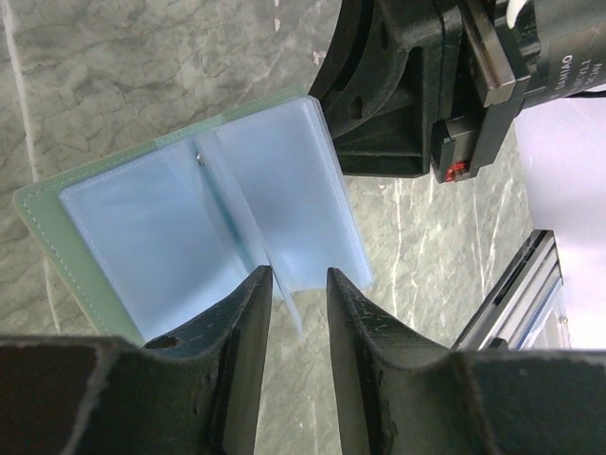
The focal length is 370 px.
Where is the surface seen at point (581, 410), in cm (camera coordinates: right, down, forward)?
(2.3, 1.5, 3.0)

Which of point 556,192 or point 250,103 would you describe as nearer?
point 250,103

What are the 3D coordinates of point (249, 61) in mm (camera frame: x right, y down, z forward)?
(-29, -92, 202)

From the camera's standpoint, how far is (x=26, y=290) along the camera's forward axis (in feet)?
0.48

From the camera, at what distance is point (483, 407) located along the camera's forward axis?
0.096 ft

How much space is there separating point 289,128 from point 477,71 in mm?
74

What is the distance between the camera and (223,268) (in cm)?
18.8

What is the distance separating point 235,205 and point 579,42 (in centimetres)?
14.2

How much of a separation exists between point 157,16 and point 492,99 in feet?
0.50

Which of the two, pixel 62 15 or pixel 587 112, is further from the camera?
pixel 587 112

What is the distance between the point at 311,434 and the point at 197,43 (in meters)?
0.24

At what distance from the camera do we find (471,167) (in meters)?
0.16

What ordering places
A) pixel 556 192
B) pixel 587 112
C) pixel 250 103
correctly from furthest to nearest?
pixel 556 192
pixel 587 112
pixel 250 103

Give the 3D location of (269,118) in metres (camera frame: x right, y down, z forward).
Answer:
(-0.013, -0.046, 0.153)

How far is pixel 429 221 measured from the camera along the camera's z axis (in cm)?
31.6

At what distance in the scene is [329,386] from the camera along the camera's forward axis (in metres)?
0.25

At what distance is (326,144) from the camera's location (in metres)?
0.15

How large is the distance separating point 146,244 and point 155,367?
13.7 centimetres

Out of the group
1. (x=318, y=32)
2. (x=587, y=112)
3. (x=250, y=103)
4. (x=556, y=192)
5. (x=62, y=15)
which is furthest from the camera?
(x=556, y=192)

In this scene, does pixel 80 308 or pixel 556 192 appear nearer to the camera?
pixel 80 308

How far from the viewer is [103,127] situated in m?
0.16

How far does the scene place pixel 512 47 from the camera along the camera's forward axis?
0.319 ft

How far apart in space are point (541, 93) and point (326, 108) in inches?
3.12
